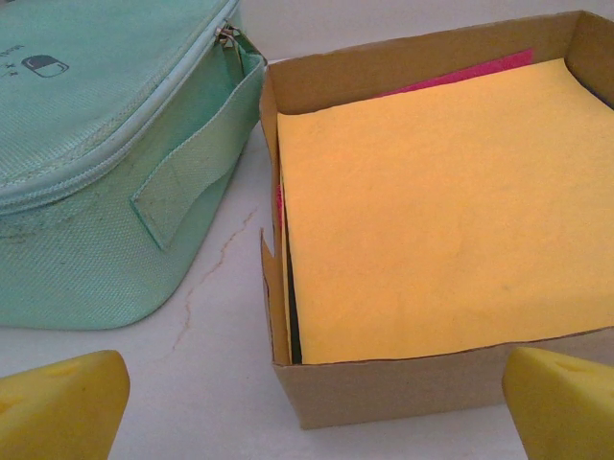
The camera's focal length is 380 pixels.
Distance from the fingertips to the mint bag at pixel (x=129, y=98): 6 inches.
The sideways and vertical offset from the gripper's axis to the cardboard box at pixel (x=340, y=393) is 0 inches right and 1 inch down.
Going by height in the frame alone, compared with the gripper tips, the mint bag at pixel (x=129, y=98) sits higher.
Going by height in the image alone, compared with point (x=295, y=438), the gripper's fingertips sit higher.
